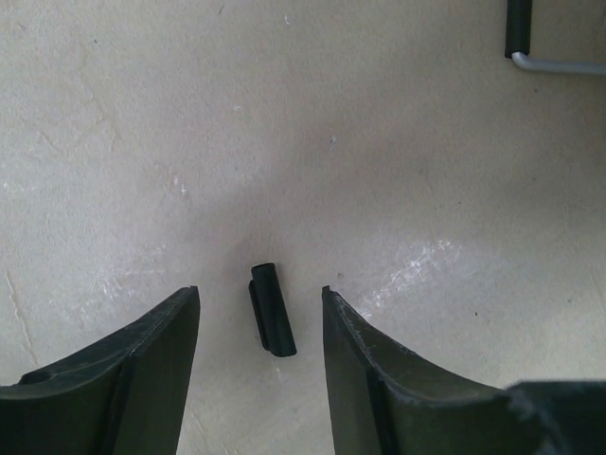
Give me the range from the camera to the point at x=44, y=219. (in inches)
6.8 in.

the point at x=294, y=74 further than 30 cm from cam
No.

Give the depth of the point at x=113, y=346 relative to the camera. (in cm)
8.8 cm.

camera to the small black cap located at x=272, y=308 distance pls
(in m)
0.181 m.

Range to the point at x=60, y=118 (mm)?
173 mm.

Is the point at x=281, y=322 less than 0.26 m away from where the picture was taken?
Yes.

